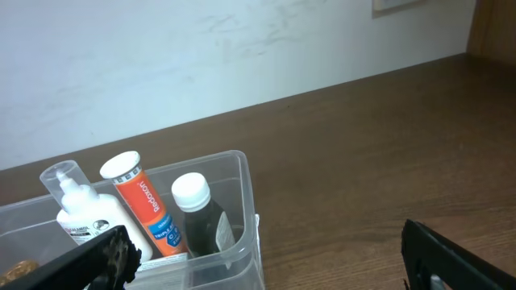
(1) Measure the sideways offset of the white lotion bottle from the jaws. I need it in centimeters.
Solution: Approximately 15.6 centimeters left.
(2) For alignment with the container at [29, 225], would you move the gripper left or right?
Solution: It's left for the container at [29, 225].
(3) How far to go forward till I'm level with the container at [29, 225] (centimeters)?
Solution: I'd say 16.3 centimeters.
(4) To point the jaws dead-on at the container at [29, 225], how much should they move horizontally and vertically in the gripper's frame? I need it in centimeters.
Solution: You'd move 26.6 centimeters left and 14.1 centimeters down.
